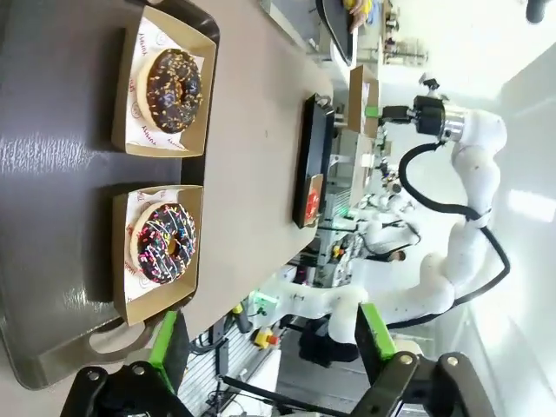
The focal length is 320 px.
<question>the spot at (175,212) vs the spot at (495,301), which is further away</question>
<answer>Ranking the spot at (175,212) and the spot at (495,301) by depth, the farther comes out as the spot at (495,301).</answer>
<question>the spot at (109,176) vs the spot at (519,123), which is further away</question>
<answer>Ranking the spot at (109,176) and the spot at (519,123) by depth, the farther comes out as the spot at (519,123).</answer>
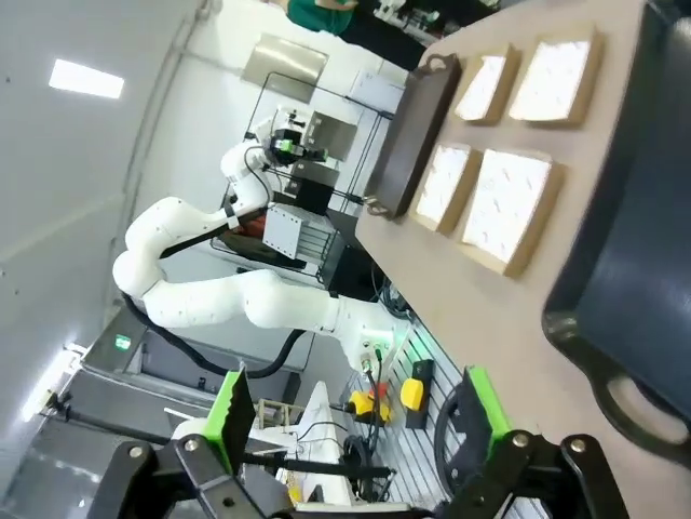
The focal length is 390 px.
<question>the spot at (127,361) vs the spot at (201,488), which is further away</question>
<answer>Ranking the spot at (127,361) and the spot at (201,488) by depth, the farther comes out as the spot at (127,361).</answer>
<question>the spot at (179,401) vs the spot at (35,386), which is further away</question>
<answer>Ranking the spot at (179,401) and the spot at (35,386) by depth, the farther comes out as the spot at (179,401).</answer>
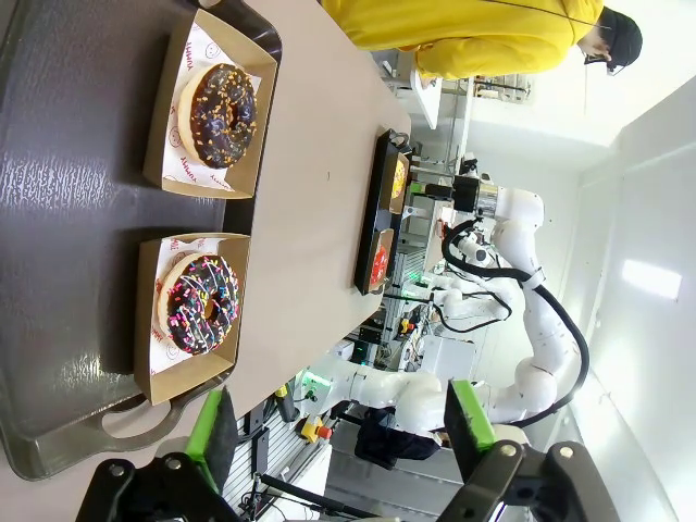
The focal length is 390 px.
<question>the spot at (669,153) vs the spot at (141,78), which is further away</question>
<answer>Ranking the spot at (669,153) and the spot at (141,78) by depth, the farther comes out as the spot at (669,153).</answer>
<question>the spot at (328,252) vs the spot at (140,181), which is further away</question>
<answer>Ranking the spot at (328,252) and the spot at (140,181) by depth, the farther comes out as the spot at (328,252).</answer>
